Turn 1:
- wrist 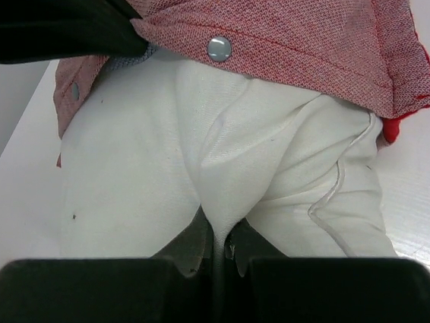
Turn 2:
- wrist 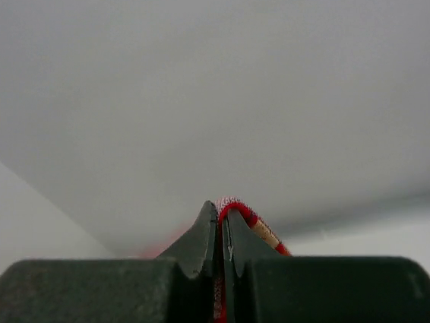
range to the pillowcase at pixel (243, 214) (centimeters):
12.6
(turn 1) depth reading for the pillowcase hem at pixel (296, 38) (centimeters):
14.3
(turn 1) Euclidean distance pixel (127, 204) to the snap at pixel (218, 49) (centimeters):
9.1
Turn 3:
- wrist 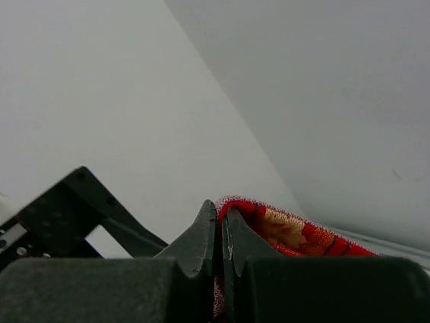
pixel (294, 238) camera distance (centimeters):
15.3
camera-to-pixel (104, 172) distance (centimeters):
69.2
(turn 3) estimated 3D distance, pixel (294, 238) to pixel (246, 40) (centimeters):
57.5
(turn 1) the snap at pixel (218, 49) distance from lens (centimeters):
13.9
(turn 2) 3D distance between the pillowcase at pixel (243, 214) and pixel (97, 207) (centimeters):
97.3
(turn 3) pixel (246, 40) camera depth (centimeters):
64.2
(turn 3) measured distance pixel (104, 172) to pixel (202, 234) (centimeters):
64.3
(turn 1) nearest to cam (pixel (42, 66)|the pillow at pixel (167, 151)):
pillow at pixel (167, 151)
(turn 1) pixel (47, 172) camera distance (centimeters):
50.3
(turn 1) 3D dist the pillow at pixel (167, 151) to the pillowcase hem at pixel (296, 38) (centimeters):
8.4
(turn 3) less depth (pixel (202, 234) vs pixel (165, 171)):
pixel (202, 234)
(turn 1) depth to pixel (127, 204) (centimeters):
15.8
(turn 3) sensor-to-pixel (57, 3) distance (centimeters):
63.7
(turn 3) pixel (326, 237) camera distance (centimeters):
15.3
